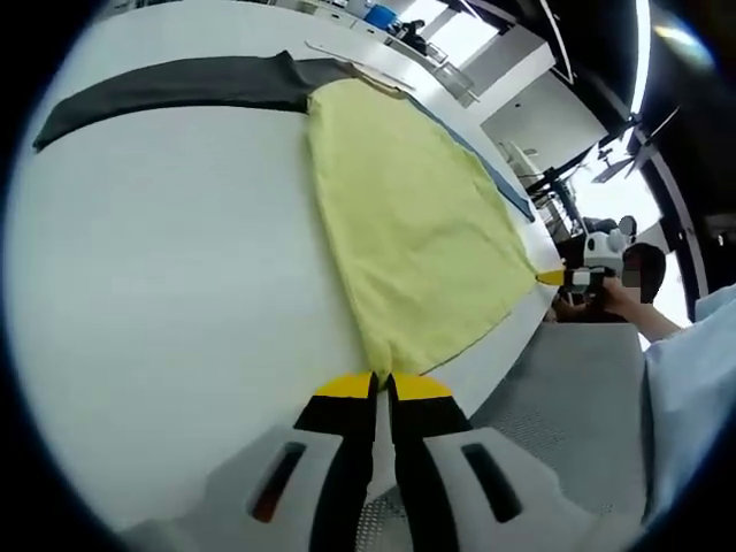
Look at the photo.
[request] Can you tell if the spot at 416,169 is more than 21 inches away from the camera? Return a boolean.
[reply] false
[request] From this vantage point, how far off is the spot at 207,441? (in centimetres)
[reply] 6.1 centimetres
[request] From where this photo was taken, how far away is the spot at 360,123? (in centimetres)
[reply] 22.0 centimetres
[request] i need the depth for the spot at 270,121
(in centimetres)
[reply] 15.6 centimetres
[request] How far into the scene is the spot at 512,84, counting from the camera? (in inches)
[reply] 111.1 inches
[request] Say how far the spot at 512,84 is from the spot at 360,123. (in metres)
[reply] 4.666 metres
